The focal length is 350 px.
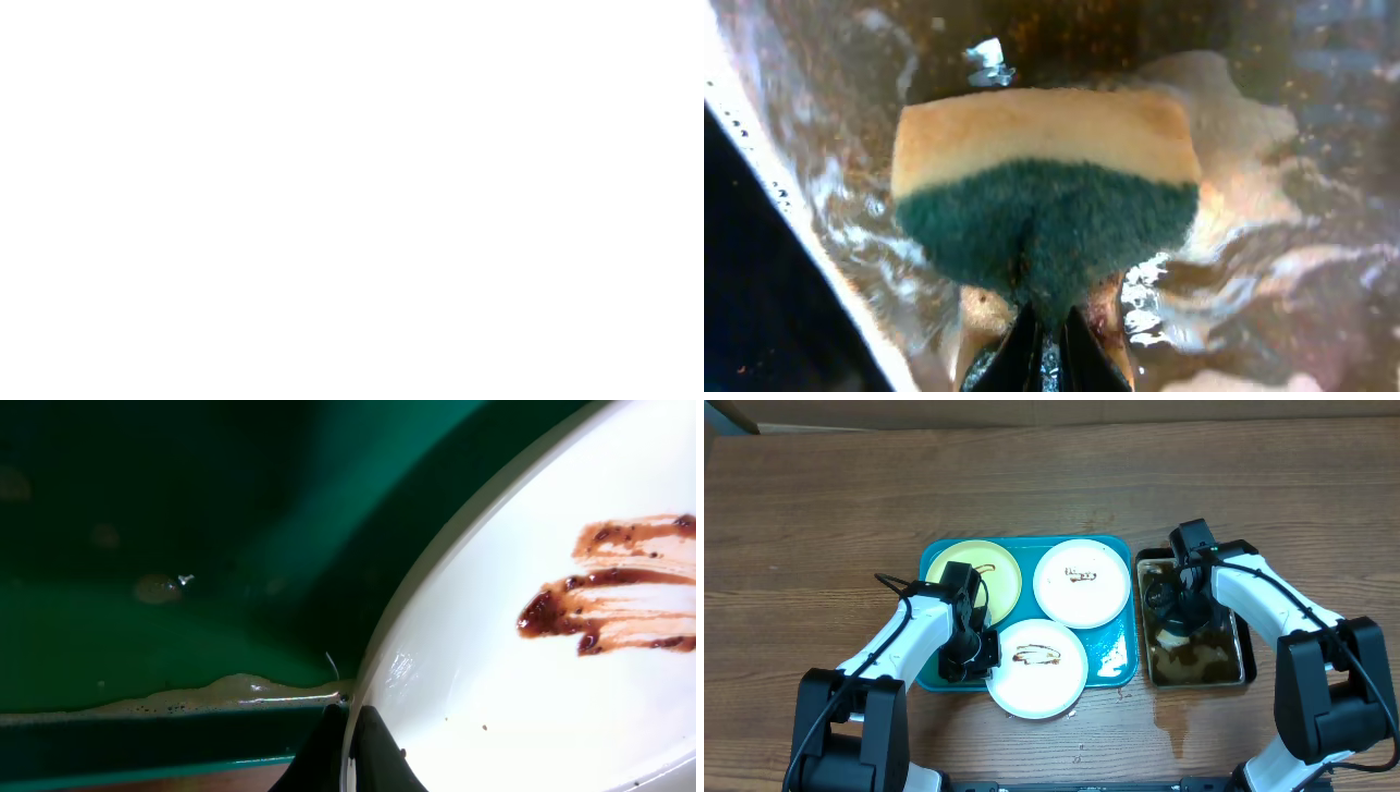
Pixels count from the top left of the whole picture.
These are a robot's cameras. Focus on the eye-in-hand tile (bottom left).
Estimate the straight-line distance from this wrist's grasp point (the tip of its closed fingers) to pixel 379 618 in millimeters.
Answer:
29

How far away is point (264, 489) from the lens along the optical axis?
7.2 centimetres

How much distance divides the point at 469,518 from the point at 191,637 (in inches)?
2.93

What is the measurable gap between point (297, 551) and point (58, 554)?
0.162ft

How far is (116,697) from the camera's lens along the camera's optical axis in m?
0.097

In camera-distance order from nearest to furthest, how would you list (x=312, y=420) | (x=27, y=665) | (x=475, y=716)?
(x=312, y=420) < (x=27, y=665) < (x=475, y=716)

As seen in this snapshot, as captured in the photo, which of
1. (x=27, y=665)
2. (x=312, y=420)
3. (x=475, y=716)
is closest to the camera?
(x=312, y=420)

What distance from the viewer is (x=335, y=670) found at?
0.352 ft

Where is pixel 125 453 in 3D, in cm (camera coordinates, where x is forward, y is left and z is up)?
(6.4, 4.1, 2.6)

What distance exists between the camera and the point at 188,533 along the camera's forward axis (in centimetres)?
7.5

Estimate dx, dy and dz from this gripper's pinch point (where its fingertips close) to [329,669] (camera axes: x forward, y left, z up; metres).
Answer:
(0.011, 0.005, 0.012)

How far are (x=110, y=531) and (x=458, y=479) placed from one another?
2.93 inches

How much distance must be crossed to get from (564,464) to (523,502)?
0.037 ft

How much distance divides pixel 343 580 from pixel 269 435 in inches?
1.45

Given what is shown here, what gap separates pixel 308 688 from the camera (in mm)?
110

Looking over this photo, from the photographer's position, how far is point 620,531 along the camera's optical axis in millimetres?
91

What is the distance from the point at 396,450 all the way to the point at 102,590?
7.1cm

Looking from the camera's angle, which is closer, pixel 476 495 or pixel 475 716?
pixel 476 495

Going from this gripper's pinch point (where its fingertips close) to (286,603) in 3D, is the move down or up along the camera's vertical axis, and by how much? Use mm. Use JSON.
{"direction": "up", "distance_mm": 32}

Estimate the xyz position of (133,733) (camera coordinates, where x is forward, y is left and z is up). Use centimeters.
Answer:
(9.8, 6.1, -3.8)

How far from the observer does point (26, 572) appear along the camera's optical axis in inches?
2.89

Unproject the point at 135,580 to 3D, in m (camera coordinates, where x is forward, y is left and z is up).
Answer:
(0.079, 0.048, 0.004)

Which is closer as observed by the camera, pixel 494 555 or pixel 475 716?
pixel 494 555

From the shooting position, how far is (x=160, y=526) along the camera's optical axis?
7.3 centimetres

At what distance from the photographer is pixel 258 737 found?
0.105 meters

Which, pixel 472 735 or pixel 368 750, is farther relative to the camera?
pixel 472 735

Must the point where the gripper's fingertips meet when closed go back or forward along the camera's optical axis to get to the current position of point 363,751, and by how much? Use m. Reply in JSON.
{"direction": "back", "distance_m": 0.026}
